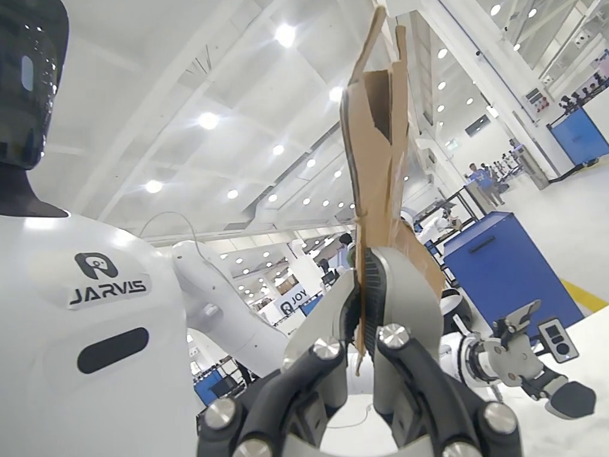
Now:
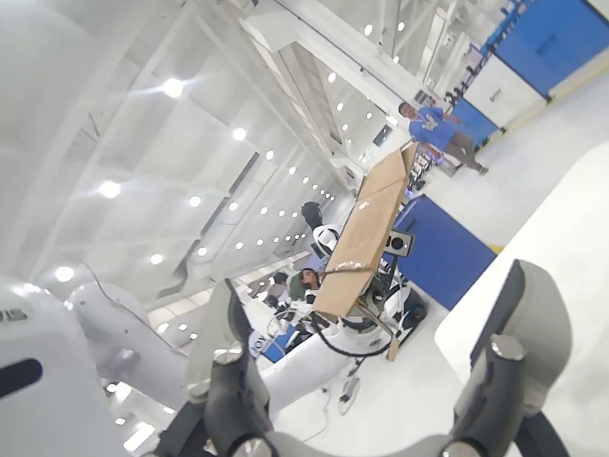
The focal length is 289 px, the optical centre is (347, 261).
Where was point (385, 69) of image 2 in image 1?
[503, 57]
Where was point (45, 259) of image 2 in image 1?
[140, 170]
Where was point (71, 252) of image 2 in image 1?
[163, 169]
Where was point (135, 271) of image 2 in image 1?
[212, 200]
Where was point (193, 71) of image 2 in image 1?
[308, 22]
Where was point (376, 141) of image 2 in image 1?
[469, 130]
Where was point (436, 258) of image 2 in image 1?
[503, 281]
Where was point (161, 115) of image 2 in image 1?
[269, 60]
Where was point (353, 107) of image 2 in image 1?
[456, 88]
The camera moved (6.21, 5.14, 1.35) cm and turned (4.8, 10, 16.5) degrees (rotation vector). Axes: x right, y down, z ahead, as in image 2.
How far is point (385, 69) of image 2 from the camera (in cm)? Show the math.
In image 1: (503, 57)
Lens distortion: small
Without the rotation = (503, 57) rotated by (-4.8, -10, -16.5) degrees = (385, 76)
Parallax in y = 76 - 69 = 7 px, too small to triangulate
Depth by eye ≈ 407.6 cm
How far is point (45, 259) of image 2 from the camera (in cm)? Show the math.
In image 1: (140, 170)
Lens distortion: too large to triangulate
Depth by eye ≈ 373.5 cm
